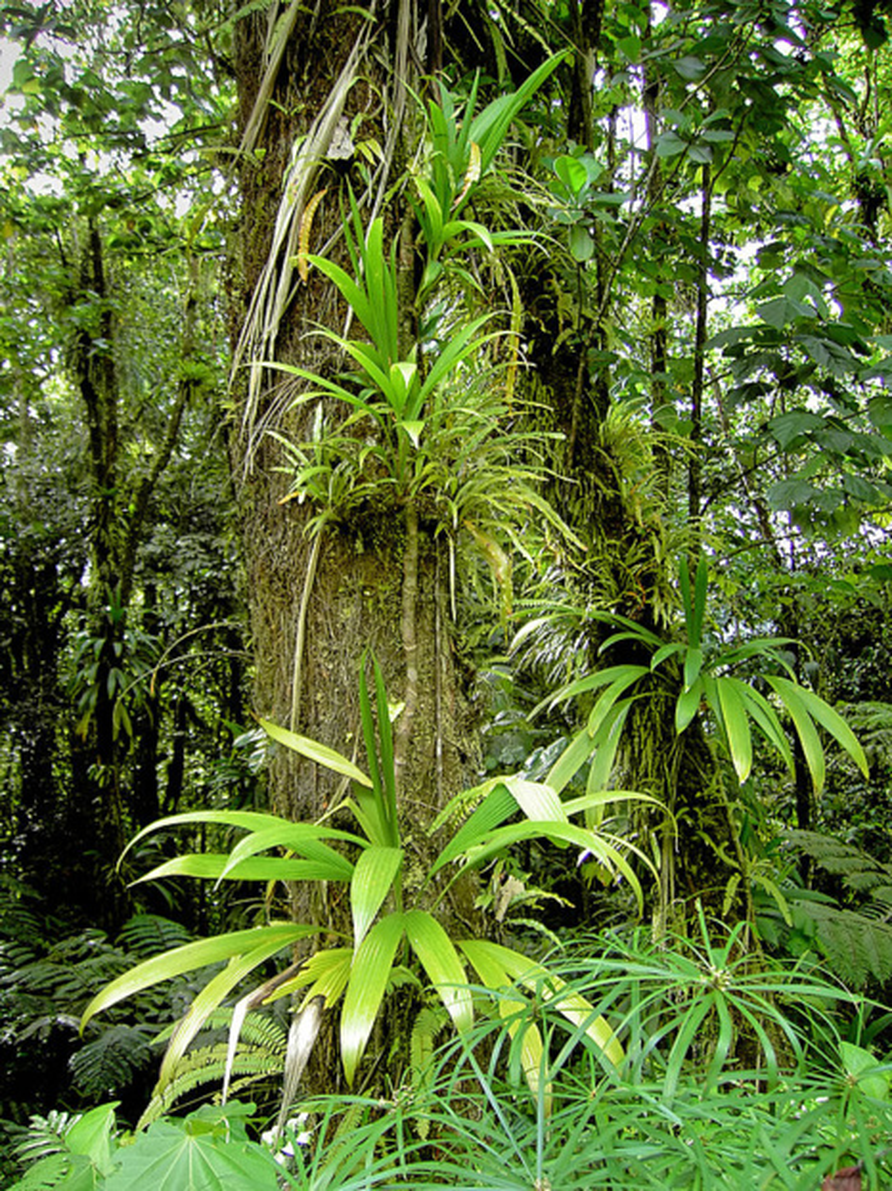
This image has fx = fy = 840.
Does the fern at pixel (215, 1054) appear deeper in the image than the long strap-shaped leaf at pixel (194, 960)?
yes

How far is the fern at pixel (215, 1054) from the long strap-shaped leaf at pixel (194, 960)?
My estimate is 58 centimeters.

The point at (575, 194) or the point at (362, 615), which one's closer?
The point at (362, 615) sits closer.

